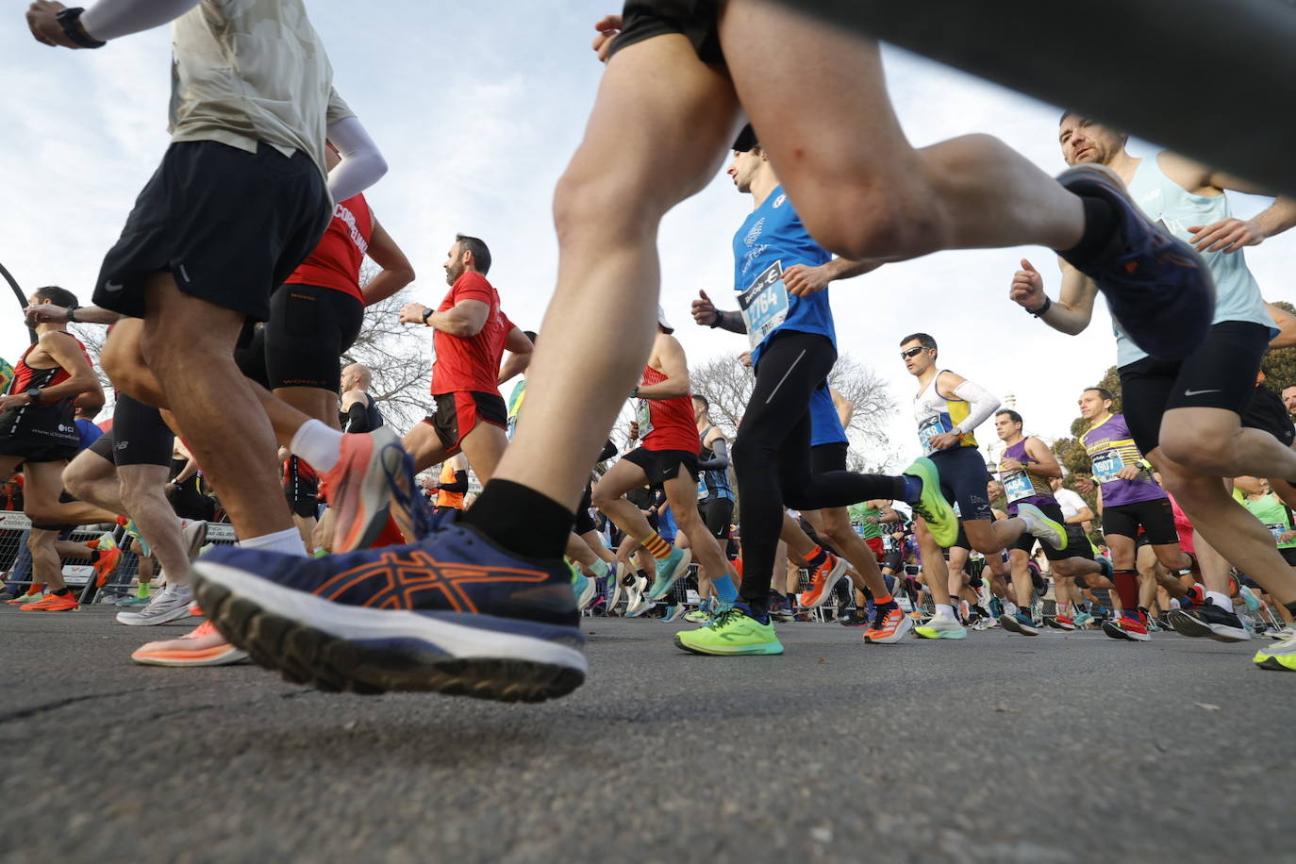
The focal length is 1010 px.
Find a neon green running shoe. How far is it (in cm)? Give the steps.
Position in the image: (731, 636)
Edge pixels: (675, 638), (776, 636)
Size in pixels = sqrt((776 - 675)**2 + (638 - 636)**2) = 101 px
Physical size ~ 27.6 cm
Distance from the camera = focal length * physical size / size in pixels = 1010 * 27.6 / 101 = 276.0 cm
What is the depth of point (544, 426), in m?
1.327
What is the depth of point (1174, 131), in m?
0.687
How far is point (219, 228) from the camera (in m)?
1.952
